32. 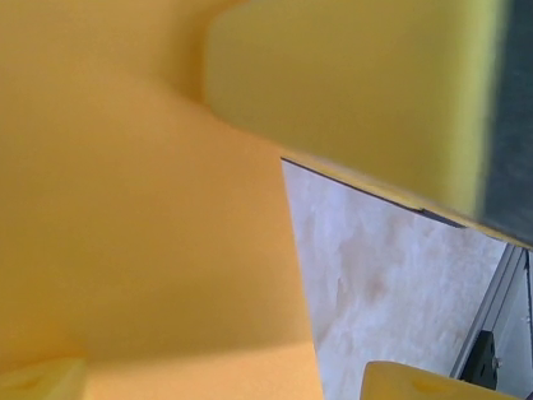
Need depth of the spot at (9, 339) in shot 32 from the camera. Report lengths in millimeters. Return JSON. {"estimate_mm": 91}
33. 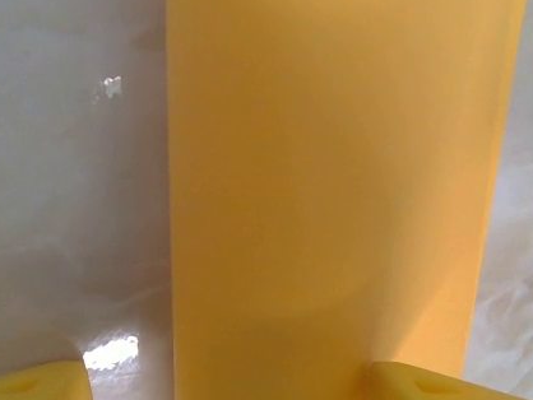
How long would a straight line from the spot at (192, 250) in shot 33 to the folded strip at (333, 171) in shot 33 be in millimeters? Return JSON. {"estimate_mm": 30}
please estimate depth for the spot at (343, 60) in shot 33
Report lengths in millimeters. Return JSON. {"estimate_mm": 90}
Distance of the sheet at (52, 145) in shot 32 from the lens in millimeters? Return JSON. {"estimate_mm": 91}
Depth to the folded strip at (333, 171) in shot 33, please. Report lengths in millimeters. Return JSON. {"estimate_mm": 95}
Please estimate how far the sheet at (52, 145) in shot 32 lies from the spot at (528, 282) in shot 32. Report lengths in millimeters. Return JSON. {"estimate_mm": 732}
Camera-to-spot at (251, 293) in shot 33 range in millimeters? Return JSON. {"estimate_mm": 95}
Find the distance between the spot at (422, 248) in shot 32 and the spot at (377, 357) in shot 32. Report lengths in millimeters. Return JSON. {"estimate_mm": 94}
